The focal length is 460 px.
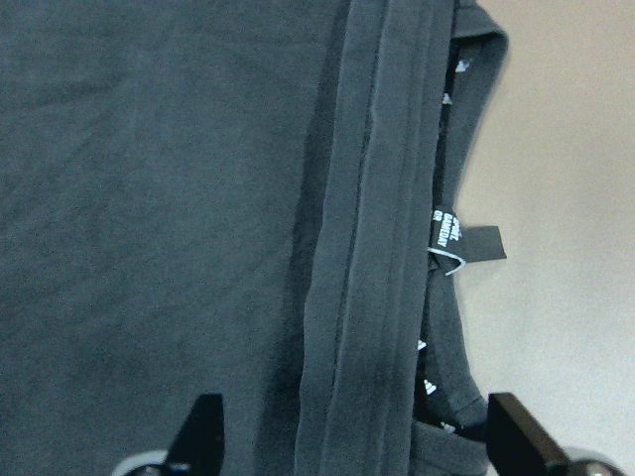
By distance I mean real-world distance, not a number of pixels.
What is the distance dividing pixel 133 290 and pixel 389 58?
172 mm

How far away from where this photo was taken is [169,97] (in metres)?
0.253

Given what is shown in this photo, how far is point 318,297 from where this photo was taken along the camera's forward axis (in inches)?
8.09

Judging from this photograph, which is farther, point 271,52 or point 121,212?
point 271,52

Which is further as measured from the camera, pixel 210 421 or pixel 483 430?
pixel 483 430

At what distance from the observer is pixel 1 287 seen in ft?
0.709

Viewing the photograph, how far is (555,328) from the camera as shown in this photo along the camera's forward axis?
224mm

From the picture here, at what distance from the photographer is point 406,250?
0.206 metres

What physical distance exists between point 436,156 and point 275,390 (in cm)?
14.8

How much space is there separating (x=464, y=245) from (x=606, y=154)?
10.2 cm

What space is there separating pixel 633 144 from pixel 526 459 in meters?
0.222

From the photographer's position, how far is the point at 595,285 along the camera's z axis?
232 mm

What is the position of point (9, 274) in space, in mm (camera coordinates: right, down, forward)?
(-147, 18, 218)

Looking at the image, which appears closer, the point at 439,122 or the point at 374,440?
the point at 374,440

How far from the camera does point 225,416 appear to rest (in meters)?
0.211

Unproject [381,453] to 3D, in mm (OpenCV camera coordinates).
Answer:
(26, 88, 184)

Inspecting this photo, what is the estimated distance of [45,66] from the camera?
244 millimetres

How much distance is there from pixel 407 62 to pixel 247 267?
13.2 centimetres

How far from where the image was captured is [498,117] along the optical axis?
0.853ft

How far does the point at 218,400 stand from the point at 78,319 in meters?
0.119

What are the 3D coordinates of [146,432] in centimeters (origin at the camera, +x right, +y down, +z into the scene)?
(-7.8, 8.9, 20.7)

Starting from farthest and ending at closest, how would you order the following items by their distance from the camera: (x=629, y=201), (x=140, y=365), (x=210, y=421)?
(x=629, y=201), (x=140, y=365), (x=210, y=421)

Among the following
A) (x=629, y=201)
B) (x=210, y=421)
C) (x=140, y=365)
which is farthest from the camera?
(x=629, y=201)
